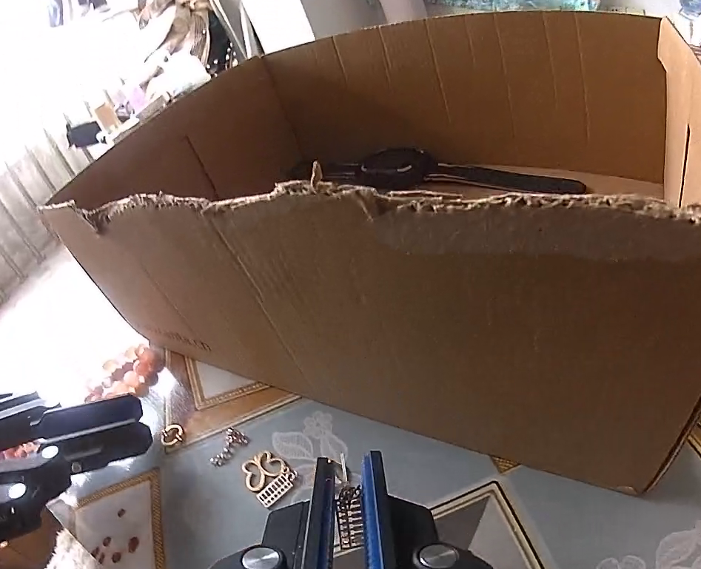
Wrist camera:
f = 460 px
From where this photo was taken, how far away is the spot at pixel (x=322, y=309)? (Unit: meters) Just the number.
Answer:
0.139
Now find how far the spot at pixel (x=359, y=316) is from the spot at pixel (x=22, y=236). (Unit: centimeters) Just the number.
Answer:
260.2
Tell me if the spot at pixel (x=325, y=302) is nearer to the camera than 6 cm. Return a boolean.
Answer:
False
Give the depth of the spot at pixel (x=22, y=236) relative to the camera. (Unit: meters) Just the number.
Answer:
2.006
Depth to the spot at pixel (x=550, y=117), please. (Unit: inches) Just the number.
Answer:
10.4
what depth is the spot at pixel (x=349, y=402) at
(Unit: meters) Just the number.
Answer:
0.181
